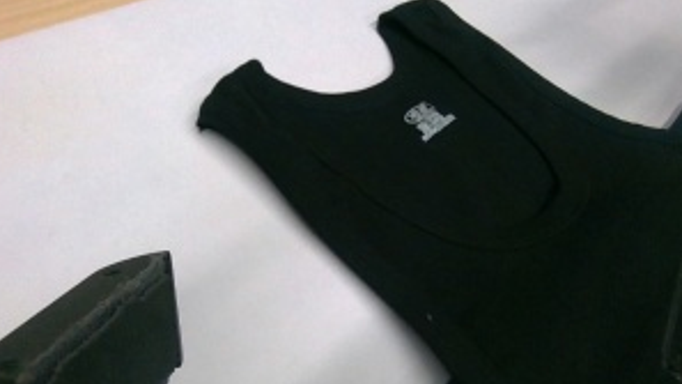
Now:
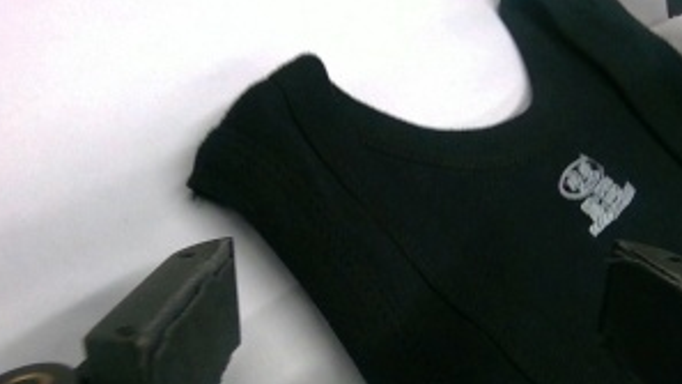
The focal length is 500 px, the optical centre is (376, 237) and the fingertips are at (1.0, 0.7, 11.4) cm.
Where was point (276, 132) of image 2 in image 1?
[240, 98]
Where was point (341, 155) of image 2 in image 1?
[273, 107]
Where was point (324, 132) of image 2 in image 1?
[265, 97]
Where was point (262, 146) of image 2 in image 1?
[232, 104]
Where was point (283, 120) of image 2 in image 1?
[242, 93]
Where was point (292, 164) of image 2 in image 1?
[248, 112]
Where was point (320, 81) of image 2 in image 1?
[261, 73]
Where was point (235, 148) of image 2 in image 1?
[219, 105]
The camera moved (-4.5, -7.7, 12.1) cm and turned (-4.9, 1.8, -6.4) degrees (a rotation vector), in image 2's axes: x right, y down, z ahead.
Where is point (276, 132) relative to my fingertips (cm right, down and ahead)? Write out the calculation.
Match in image 1: (240, 98)
Lens distortion: small
Without the rotation = (240, 98) rotated by (4.9, -1.8, 6.4) degrees = (238, 33)
Shift in y = 33 − 132 = -99 px
Pixels from centre = 33 − 237 = -204 px
Depth = (focal length × move down − pixels from centre × move ahead) ÷ shift = (500 × (-7.7) − (-204) × 12.1) ÷ (-99) = (-3850 − (-2468.4)) ÷ (-99) = -1381.6 ÷ (-99) = 14.0 cm
Right of the camera = (x − centre x) × depth ÷ focal length = (276 − 376) × 14.0 ÷ 500 = -2.8 cm
Down from the camera = (y − centre y) × depth ÷ focal length = (132 − 237) × 14.0 ÷ 500 = -2.9 cm
From the fingertips = (right, down, depth) − fingertips = (-2.8, -2.9, 14.0) − (1.0, 0.7, 11.4) = (-3.8, -3.6, 2.6) cm
Between the fingers? no
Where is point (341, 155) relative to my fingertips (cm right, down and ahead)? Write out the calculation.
Match in image 1: (273, 107)
Lens distortion: small
Without the rotation = (273, 107) rotated by (4.9, -1.8, 6.4) degrees = (272, 47)
Shift in y = 47 − 155 = -108 px
Pixels from centre = 47 − 237 = -190 px
Depth = (focal length × move down − pixels from centre × move ahead) ÷ shift = (500 × (-7.7) − (-190) × 12.1) ÷ (-108) = (-3850 − (-2299)) ÷ (-108) = -1551 ÷ (-108) = 14.4 cm
Right of the camera = (x − centre x) × depth ÷ focal length = (341 − 376) × 14.4 ÷ 500 = -1.0 cm
Down from the camera = (y − centre y) × depth ÷ focal length = (155 − 237) × 14.4 ÷ 500 = -2.4 cm
From the fingertips = (right, down, depth) − fingertips = (-1.0, -2.4, 14.4) − (1.0, 0.7, 11.4) = (-2.0, -3.1, 3.0) cm
Between the fingers? no
